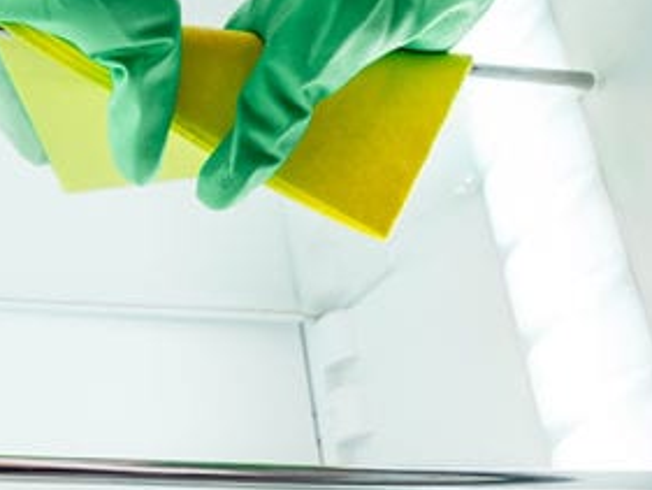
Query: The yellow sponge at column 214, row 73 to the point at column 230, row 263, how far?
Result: about 17.9 in
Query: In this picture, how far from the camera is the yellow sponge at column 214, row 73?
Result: about 32.9 in
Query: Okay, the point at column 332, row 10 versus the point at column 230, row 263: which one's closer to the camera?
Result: the point at column 332, row 10
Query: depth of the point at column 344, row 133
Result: about 34.3 in
